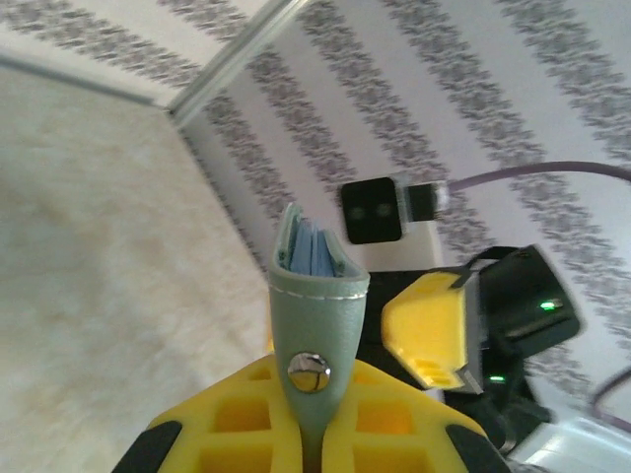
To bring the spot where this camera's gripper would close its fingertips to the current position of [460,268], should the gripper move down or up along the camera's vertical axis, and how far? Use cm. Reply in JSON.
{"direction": "up", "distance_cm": 1.9}

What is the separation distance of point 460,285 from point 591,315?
0.593 m

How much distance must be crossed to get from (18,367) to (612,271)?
76.9cm

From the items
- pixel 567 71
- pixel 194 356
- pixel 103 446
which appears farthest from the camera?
pixel 567 71

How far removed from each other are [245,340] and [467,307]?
0.471 m

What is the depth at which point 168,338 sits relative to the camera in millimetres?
477

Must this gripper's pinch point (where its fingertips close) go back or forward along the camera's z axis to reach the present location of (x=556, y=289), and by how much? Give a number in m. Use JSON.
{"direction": "forward", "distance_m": 0.160}

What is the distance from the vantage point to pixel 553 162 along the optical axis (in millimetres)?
604

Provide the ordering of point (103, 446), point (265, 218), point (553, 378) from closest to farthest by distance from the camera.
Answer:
1. point (103, 446)
2. point (553, 378)
3. point (265, 218)

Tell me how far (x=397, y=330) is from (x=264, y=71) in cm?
73.1

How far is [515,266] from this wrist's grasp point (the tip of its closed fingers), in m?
0.228

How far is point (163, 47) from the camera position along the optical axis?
672mm

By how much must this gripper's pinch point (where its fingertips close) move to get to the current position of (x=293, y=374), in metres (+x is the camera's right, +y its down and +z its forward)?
(-0.003, -0.013, -0.032)

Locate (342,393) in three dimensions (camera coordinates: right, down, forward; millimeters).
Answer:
(6, 26, 65)

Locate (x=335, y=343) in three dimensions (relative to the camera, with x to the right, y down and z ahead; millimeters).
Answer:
(4, 16, 61)

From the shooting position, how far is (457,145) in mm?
654

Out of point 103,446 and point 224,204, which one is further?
point 224,204

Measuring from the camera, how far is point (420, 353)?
0.155 meters

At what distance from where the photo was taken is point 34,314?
36.5 centimetres

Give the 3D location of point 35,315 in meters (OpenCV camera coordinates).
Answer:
(-0.261, 0.072, 0.365)

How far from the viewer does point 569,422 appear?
0.298 metres

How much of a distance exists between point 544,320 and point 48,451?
1.307ft

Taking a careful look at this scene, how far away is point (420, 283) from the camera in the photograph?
0.602 ft

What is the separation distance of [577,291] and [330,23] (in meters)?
0.627

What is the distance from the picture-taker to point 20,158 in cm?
44.6

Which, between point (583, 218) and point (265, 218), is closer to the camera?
point (583, 218)

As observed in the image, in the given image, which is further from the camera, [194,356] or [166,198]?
[166,198]
